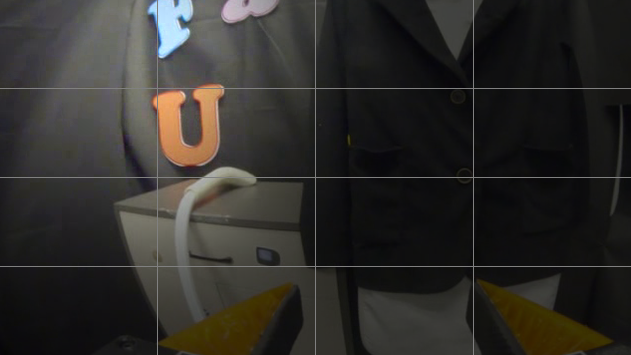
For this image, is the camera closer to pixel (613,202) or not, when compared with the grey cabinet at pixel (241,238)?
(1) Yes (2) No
2
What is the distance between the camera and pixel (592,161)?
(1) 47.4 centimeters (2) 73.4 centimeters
2
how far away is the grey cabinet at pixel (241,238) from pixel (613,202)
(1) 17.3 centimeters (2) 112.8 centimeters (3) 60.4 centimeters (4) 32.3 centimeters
2
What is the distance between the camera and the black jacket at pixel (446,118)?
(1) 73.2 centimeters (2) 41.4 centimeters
2
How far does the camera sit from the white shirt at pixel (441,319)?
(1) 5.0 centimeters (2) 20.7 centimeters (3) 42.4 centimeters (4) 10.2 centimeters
3
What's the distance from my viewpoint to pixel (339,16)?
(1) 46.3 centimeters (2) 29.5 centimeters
1
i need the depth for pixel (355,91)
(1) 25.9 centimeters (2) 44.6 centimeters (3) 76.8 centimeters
2
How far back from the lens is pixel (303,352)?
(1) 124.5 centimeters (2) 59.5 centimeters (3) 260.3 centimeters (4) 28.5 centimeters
2
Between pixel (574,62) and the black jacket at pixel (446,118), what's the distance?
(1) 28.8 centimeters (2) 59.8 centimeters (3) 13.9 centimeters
1
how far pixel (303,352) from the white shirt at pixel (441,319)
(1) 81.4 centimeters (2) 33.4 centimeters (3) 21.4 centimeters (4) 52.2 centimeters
2
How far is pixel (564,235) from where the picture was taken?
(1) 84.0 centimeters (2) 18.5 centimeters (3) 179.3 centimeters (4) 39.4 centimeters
4
